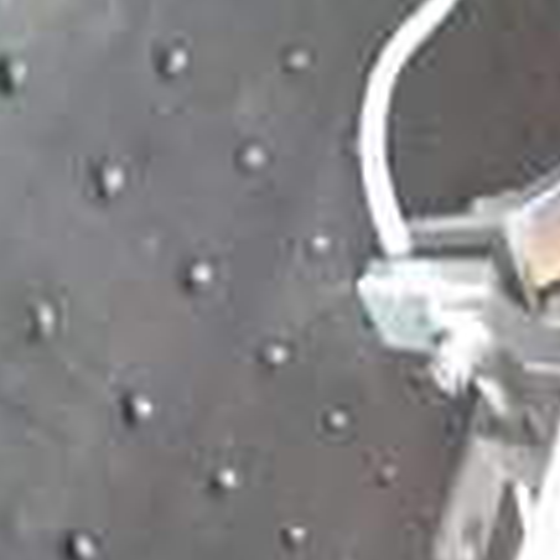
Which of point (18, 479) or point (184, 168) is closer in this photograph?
point (18, 479)

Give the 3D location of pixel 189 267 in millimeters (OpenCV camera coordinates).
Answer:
(-20, -2, 117)

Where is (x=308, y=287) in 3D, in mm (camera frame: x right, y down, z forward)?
(7, 1, 134)

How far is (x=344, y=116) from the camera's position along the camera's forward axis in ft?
0.47

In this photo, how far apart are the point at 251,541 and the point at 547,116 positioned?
7.50 inches

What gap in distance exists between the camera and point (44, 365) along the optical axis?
9.5cm

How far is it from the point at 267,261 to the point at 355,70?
5.1 centimetres

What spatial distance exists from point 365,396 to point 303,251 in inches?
1.43

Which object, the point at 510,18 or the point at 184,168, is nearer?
the point at 184,168

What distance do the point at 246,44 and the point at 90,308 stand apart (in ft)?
0.19

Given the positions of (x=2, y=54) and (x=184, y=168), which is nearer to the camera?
(x=2, y=54)

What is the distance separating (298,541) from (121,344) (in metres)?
0.06

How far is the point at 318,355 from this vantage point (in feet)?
0.45

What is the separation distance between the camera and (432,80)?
0.17 metres

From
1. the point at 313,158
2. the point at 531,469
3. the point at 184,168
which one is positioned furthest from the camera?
the point at 531,469

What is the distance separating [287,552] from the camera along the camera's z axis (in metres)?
0.13

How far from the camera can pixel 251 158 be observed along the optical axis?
0.12 metres

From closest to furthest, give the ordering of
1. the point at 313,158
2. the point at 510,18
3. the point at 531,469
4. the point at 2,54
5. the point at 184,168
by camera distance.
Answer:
the point at 2,54
the point at 184,168
the point at 313,158
the point at 531,469
the point at 510,18

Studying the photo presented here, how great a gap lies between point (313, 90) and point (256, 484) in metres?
0.07

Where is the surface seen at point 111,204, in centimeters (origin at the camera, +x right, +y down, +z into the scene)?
(-3.3, -1.1, 10.3)

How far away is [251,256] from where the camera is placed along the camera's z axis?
12.4cm

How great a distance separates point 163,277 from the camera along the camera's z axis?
0.11 m

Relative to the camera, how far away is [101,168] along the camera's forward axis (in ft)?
0.34
